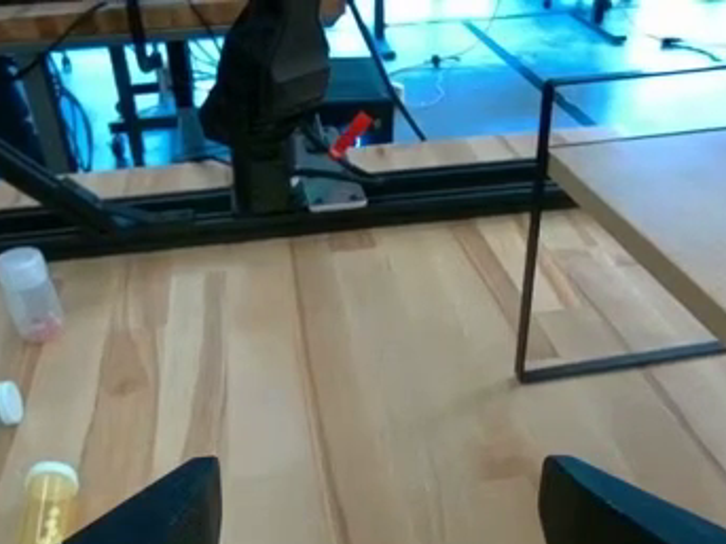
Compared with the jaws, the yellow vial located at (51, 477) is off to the left.
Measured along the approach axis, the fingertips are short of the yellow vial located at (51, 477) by 217 millimetres.
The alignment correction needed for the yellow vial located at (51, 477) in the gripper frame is 157 millimetres left and 119 millimetres down.
